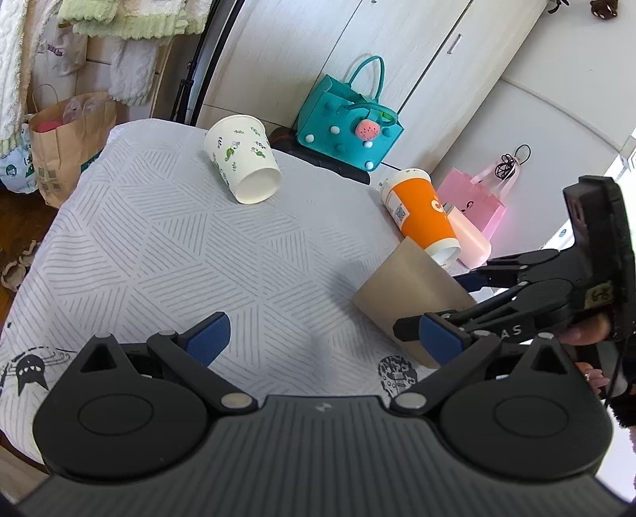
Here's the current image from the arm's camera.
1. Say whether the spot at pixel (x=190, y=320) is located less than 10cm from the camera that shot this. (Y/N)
N.
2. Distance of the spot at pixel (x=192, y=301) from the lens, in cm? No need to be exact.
20cm.
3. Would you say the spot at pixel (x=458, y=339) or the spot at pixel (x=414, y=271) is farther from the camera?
The spot at pixel (x=414, y=271) sits farther back.
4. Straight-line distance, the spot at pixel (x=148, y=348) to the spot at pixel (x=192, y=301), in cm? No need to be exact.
Roughly 12cm.
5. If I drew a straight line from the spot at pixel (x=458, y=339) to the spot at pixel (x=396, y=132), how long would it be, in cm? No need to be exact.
About 88cm apart.
